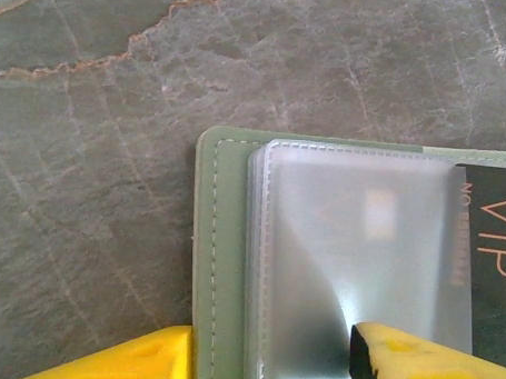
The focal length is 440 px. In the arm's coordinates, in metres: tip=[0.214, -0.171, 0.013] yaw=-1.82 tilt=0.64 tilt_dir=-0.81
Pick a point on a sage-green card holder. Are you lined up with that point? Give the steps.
Sage-green card holder: pixel (215, 285)
Going straight down, the gripper lands at: (279, 347)
Error right in the image ~ -0.014 m
Error up in the image ~ 0.014 m
Image right, in the arm's axes = (cos(yaw), sin(yaw)) = (cos(-1.82), sin(-1.82)) = (-0.247, -0.969)
Image up, in the arm's axes = (-sin(yaw), cos(yaw)) = (0.969, -0.247)
Move = error right * image right + error up * image up = -0.014 * (-0.247, -0.969) + 0.014 * (0.969, -0.247) = (0.017, 0.010) m
Target = tip + move = (0.214, -0.171) + (0.017, 0.010) = (0.231, -0.161) m
Distance to move = sqrt(0.017**2 + 0.010**2) = 0.01972 m
Lined up (within 0.02 m)? 0.01972 < 0.02, so yes
